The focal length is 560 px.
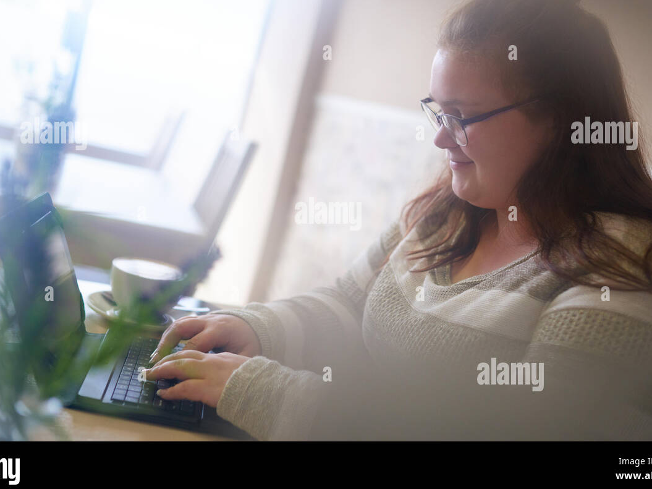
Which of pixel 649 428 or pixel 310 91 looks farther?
pixel 310 91

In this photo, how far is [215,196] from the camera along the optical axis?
6.85 ft

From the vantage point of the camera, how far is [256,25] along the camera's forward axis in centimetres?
329

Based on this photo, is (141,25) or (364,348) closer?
(364,348)

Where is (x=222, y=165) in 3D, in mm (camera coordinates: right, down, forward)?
(-402, -304, 2163)

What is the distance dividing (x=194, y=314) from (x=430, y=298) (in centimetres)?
45

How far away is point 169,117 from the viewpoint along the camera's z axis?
3381 mm

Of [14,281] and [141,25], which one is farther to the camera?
[141,25]

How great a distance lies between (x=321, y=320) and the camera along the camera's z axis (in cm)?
106

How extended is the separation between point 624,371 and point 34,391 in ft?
2.02

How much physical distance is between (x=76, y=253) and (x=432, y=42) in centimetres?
160

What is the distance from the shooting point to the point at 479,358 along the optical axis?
2.61 feet

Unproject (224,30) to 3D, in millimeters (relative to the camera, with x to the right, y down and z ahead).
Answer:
(-590, -1236, 3230)

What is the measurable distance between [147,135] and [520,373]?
307cm

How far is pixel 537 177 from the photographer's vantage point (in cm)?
88

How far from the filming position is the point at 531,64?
2.77ft

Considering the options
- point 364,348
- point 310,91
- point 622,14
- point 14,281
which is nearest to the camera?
point 14,281

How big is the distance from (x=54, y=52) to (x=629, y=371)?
285 cm

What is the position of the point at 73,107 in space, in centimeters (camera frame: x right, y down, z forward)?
(-104, -56, 231)

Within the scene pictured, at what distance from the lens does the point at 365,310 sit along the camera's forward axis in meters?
1.05

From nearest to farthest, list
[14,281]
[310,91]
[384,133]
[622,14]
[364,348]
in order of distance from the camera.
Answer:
[14,281]
[364,348]
[622,14]
[384,133]
[310,91]

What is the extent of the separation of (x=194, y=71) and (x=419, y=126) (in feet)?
5.15

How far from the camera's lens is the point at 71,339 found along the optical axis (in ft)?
2.25
